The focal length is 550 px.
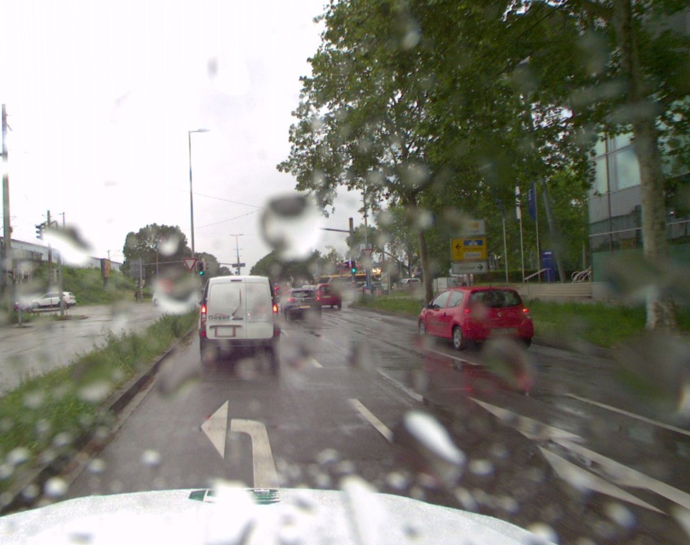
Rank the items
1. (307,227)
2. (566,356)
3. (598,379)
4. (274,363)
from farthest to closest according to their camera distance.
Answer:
(307,227) → (566,356) → (274,363) → (598,379)

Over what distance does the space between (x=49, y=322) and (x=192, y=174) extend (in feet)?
38.5

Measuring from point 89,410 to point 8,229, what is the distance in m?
29.7

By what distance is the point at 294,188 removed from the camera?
3005 centimetres

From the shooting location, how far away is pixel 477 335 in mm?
12773

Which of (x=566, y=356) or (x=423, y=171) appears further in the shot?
(x=423, y=171)

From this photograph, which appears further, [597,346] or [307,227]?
[307,227]

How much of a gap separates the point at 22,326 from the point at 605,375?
25245 mm

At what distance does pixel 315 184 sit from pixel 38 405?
86.2 ft

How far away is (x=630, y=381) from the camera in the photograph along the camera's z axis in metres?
9.27

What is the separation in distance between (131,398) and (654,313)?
39.5 ft

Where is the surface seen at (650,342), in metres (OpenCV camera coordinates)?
(5.93, 1.40, 12.73)

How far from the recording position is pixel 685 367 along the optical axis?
424 inches

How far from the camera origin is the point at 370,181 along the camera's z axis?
34764mm

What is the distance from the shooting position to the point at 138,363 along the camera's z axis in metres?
8.83

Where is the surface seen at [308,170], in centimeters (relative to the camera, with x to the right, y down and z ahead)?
(-221, -523, 2867)

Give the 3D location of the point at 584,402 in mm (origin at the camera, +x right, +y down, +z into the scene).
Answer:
(2823, 1601, 7602)

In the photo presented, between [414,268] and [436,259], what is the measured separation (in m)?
1.03

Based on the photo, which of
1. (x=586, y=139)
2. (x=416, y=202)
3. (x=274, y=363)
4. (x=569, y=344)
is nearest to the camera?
(x=274, y=363)

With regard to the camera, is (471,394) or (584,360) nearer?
(471,394)

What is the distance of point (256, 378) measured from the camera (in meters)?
10.9

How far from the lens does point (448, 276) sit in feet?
80.8

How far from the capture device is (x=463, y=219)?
80.3 feet
